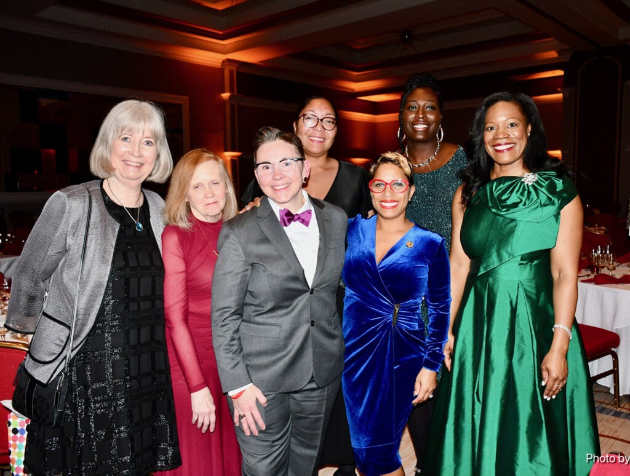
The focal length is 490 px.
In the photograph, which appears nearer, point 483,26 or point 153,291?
point 153,291

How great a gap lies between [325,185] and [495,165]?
0.79 meters

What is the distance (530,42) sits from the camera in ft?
31.4

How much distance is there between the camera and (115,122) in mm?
1811

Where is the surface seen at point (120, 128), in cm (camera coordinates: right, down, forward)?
(-72, -41, 181)

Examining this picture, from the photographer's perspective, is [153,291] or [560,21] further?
[560,21]

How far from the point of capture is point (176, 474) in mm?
1939

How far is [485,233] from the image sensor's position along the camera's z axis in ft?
6.59

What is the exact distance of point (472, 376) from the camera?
2.04 m

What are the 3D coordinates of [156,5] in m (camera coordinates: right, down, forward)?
(-2.56, -3.76, 7.91)

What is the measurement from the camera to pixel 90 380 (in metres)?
1.73

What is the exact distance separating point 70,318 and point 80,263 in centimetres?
19

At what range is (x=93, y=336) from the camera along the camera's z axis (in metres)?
1.73

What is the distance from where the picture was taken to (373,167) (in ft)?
6.85

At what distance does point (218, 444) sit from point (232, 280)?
0.73 metres

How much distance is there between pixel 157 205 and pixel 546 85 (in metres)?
10.9

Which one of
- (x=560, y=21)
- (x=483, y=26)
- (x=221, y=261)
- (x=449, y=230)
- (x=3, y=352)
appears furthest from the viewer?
(x=483, y=26)

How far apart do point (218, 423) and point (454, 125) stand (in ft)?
37.4

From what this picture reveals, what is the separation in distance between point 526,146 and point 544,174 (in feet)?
0.47

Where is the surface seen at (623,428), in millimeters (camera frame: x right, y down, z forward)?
(2084, 1290, 3305)

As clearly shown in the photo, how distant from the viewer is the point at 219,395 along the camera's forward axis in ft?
6.37

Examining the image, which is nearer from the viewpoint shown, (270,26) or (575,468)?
(575,468)

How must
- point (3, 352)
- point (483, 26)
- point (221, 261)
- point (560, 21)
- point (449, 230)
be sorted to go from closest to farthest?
1. point (221, 261)
2. point (3, 352)
3. point (449, 230)
4. point (560, 21)
5. point (483, 26)
